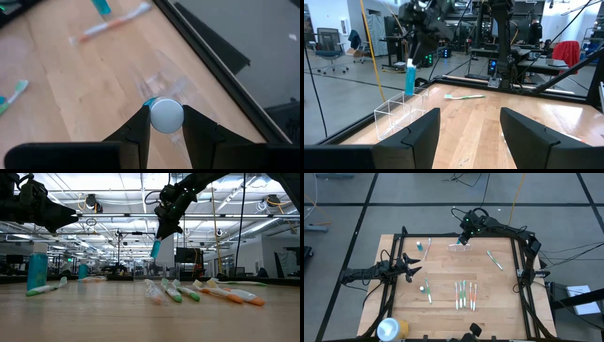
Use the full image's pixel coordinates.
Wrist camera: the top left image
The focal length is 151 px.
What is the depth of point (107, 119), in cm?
29.5
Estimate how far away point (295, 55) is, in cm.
97.7
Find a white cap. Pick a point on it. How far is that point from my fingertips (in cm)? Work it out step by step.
Where the fingertips would meet: pixel (165, 111), depth: about 10.9 cm
White cap: pixel (165, 115), depth: about 9.6 cm
Forward = object depth - fingertip depth = 9.6 - 10.9 = -1.3 cm
Right of the fingertips: about -0.1 cm
Down from the fingertips: about 0.1 cm
Total distance = sqrt(forward^2 + right^2 + down^2) = sqrt((-1.3)^2 + (-0.1)^2 + 0.1^2) = 1.3 cm
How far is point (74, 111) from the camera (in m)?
0.31
